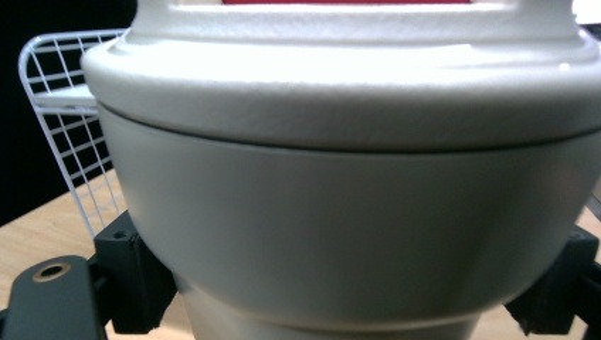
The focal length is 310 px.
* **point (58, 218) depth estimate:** 47.0 cm
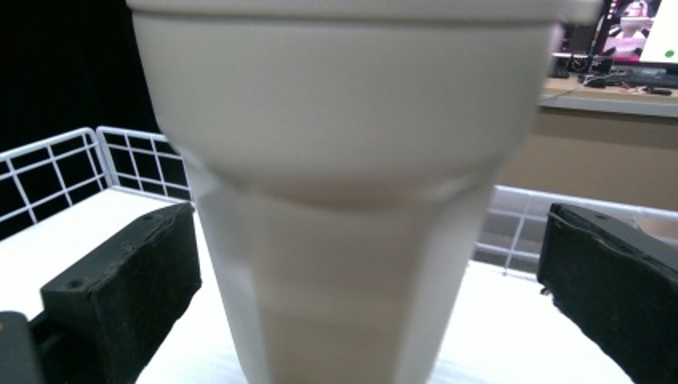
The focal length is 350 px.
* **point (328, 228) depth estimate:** 8.1 cm
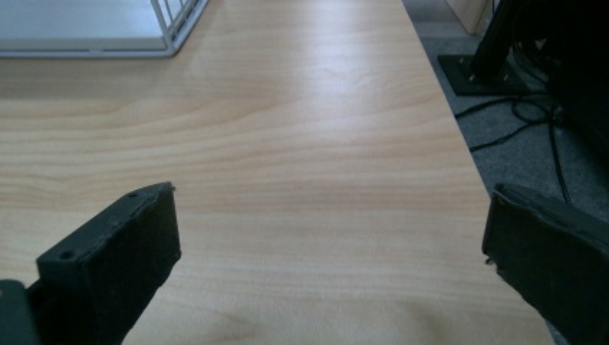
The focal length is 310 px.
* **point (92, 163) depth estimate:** 16.9 cm
